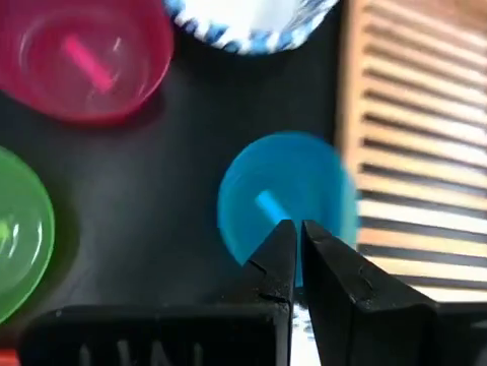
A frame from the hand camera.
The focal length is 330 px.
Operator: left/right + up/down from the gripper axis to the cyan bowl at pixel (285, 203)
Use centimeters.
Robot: 0.1 cm left / 6.2 cm down
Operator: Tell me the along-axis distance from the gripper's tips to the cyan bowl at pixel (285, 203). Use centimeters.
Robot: 17.1 cm
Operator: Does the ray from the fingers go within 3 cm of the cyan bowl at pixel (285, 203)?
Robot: No
